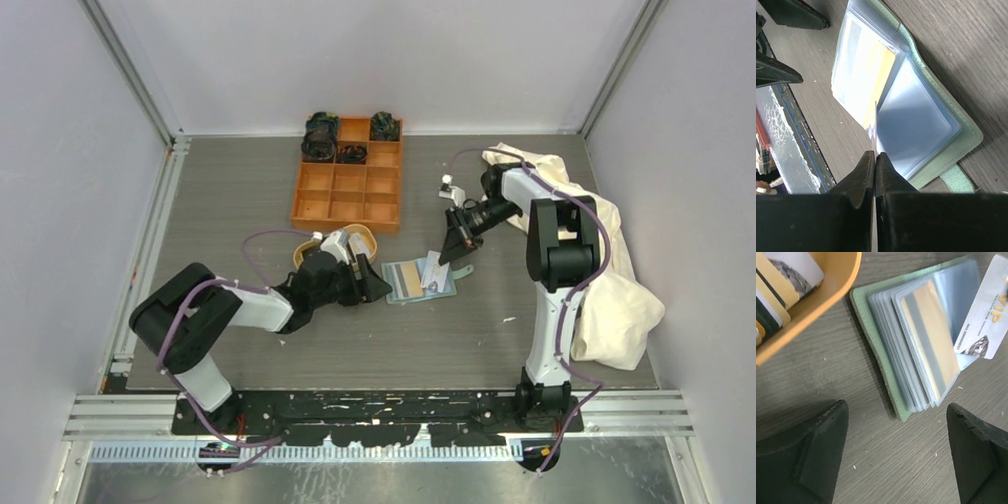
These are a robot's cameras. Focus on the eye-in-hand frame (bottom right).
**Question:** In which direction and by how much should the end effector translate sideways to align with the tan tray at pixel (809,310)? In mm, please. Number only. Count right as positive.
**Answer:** -38

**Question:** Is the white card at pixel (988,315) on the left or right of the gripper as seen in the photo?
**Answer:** right

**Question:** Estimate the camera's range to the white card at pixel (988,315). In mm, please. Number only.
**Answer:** 205

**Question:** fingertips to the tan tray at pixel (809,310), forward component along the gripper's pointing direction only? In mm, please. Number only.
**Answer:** 5

